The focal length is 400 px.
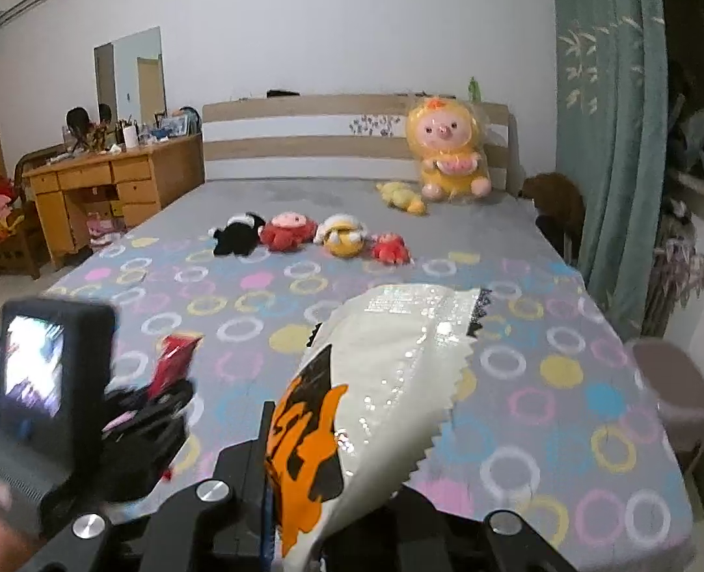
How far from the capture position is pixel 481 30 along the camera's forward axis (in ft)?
5.894

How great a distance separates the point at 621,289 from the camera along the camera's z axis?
119.4cm

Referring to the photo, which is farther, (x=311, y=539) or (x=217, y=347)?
(x=217, y=347)

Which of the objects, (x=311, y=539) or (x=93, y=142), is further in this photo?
(x=93, y=142)

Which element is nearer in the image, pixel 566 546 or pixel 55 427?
pixel 55 427

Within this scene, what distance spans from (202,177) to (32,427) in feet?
8.277

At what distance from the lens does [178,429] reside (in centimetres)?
21.6

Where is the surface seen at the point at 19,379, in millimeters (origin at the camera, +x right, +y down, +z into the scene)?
(-170, 45, 150)

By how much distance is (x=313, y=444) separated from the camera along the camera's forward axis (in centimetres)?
7.3

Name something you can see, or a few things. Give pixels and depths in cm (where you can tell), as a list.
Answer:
- pink stool (678,394)
- wooden desk (120,183): 196.3 cm
- red wrapper (177,355): 28.2 cm

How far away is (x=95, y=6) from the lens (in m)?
1.938

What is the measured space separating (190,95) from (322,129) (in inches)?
35.43

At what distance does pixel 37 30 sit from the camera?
2.018 m

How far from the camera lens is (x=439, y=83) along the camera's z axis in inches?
78.23

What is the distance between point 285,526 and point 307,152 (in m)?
2.277

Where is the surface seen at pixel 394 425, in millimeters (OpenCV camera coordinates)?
(8, 24, 65)

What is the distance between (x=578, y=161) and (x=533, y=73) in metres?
0.585

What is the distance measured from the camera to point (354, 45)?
6.465ft
